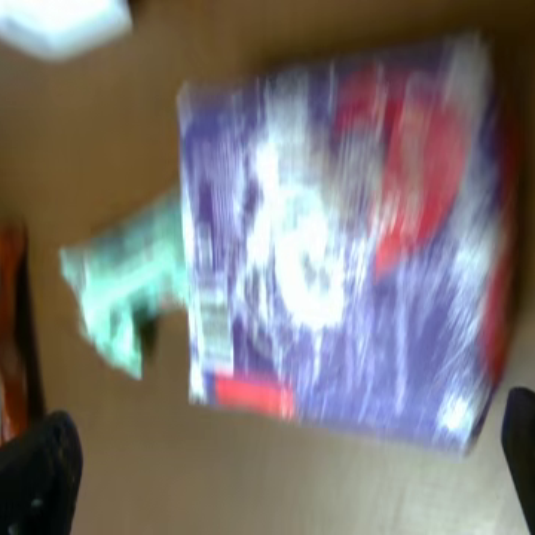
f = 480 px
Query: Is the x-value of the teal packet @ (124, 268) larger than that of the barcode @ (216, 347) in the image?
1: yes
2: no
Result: 2: no
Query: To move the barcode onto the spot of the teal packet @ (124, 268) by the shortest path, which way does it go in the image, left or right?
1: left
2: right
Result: 1: left
